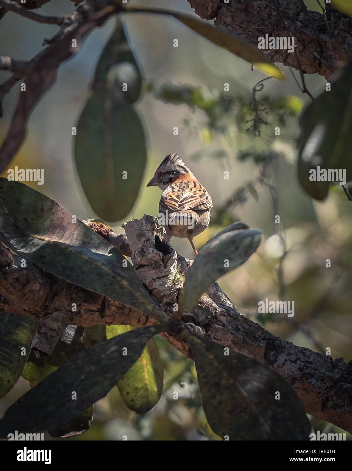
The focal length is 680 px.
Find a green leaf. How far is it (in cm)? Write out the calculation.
Pixel: (112, 133)
Edges: (108, 221), (118, 17)
Apparent size = sqrt((118 - 108)^2 + (221 - 17)^2) = 204 px
Real size ≈ 15.9 cm
Depth = focal length * real size / apparent size = 680 * 15.9 / 204 = 53.0 cm
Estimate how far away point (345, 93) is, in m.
0.529
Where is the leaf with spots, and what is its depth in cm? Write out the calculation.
Pixel: (245, 396)
Edges: (184, 338), (307, 439)
Apparent size = sqrt((307 - 184)^2 + (439 - 338)^2) = 159 px
Real size ≈ 14.4 cm
Depth = focal length * real size / apparent size = 680 * 14.4 / 159 = 61.6 cm
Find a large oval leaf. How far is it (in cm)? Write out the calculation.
Pixel: (220, 39)
Edges: (123, 5), (284, 75)
Apparent size = sqrt((284 - 123)^2 + (75 - 5)^2) = 176 px
Real size ≈ 13.6 cm
Depth = focal length * real size / apparent size = 680 * 13.6 / 176 = 52.5 cm
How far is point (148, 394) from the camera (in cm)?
80.5
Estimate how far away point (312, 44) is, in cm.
88.0
